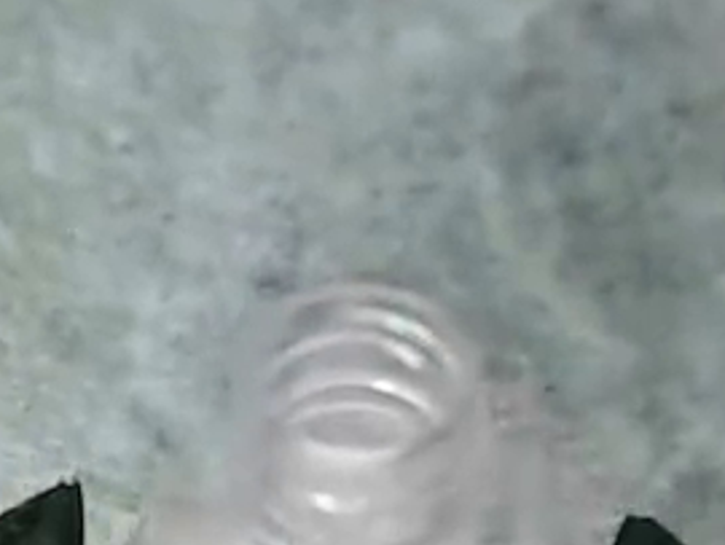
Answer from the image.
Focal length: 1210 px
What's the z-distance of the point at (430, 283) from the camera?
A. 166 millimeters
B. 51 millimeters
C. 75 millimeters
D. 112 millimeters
D
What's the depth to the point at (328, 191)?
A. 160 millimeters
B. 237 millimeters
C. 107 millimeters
C
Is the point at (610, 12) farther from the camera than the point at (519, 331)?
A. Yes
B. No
B
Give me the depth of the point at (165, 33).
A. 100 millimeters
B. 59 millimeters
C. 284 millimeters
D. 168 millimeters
A
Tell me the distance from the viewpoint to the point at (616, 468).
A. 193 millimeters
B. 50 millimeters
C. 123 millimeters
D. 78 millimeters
C
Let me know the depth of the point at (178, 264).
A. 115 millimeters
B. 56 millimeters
A
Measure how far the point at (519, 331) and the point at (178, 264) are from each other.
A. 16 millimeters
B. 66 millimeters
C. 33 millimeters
C
